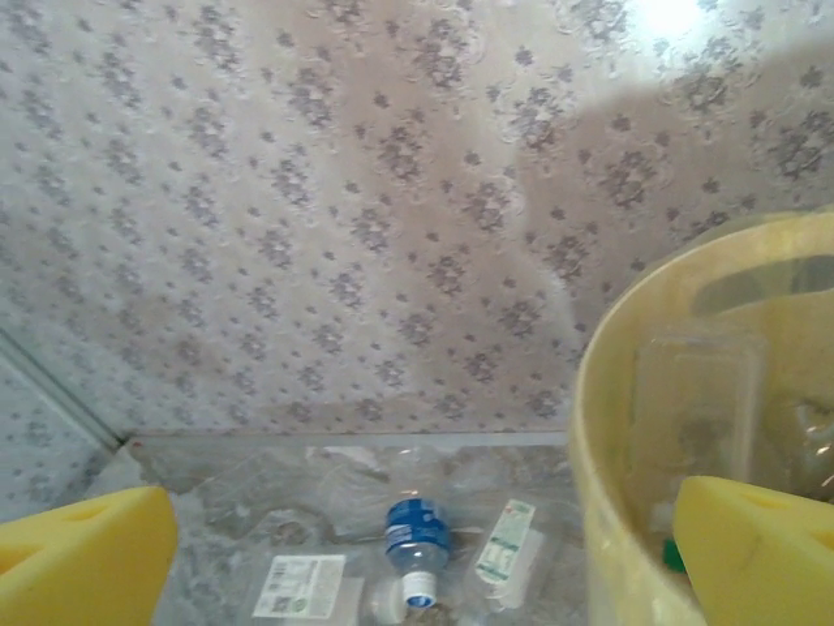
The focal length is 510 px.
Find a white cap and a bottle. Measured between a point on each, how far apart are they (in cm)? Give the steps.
White cap: at (418, 583), depth: about 46.5 cm
Bottle: at (418, 541), depth: about 48.1 cm
Gap in the image plane: about 3.2 cm
Depth gap = 48.1 - 46.5 = 1.6 cm
Distance = sqrt(gap in the image plane^2 + depth gap^2) = sqrt(3.2^2 + 1.6^2) = 3.6 cm
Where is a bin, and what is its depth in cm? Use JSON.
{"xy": [762, 277], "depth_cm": 30.3}
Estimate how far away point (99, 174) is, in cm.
53.2
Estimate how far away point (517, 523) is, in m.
0.46
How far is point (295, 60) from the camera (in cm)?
40.4
